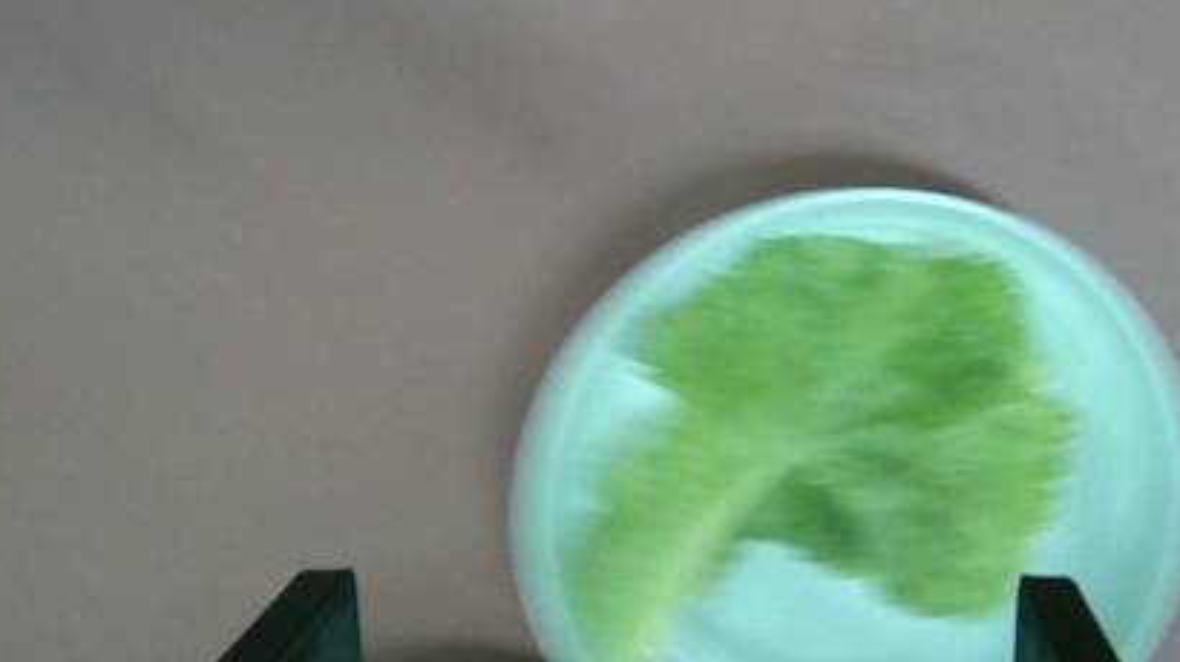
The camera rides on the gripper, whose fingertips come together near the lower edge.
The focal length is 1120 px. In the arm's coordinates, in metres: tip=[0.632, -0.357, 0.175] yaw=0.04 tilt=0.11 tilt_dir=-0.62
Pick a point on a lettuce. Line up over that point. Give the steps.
Lettuce: pixel (867, 421)
Going straight down, the gripper lands at: (675, 341)
Error right in the picture ≈ 0.056 m
Error up in the picture ≈ -0.024 m
Picture right, in the arm's axes = (cos(yaw), sin(yaw)) = (cos(0.04), sin(0.04)) = (0.999, 0.040)
Picture up, in the arm's axes = (-sin(yaw), cos(yaw)) = (-0.040, 0.999)
Move = error right × picture right + error up × picture up = 0.056 × (0.999, 0.040) + (-0.024) × (-0.040, 0.999) = (0.057, -0.022) m
Target = tip + move = (0.632, -0.357) + (0.057, -0.022) = (0.689, -0.379) m
Distance to move = √(0.057² + (-0.022)²) = 0.061 m
Already lined up (within 0.02 m)? 0.061 ≥ 0.02, so no
